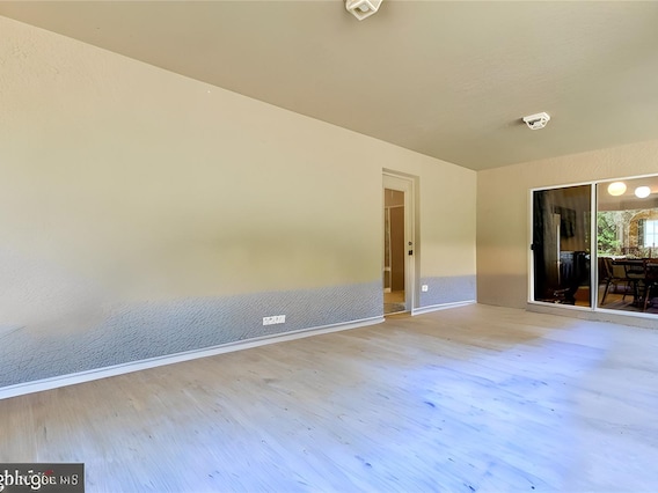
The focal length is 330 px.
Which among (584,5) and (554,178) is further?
(554,178)

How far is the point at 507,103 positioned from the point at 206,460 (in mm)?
3981

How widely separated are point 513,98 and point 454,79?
2.65 feet

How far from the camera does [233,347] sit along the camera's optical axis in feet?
10.9

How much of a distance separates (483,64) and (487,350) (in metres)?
2.66

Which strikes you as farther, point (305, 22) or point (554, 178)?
point (554, 178)

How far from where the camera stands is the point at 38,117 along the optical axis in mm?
2448

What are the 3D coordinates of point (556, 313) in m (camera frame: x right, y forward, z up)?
(3.65, 5.26, -1.07)

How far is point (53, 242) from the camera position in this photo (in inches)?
97.9

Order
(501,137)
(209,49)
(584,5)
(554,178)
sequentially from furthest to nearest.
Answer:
(554,178)
(501,137)
(209,49)
(584,5)

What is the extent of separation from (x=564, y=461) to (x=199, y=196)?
320 centimetres

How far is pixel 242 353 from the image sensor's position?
10.6 ft

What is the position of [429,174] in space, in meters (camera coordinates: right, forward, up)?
(1.66, 5.47, 1.20)

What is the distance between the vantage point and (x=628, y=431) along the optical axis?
1830 millimetres

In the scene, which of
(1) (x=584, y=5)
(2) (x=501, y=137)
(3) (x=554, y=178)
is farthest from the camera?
(3) (x=554, y=178)

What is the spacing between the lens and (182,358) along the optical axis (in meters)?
3.01

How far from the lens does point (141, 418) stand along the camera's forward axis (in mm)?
1994

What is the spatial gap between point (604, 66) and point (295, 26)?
255cm

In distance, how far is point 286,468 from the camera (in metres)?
1.55

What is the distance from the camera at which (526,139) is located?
450cm

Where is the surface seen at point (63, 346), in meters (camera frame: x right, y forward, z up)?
(-1.97, 2.49, -0.74)

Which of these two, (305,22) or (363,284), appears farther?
(363,284)

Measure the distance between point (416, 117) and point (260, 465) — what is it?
370 cm
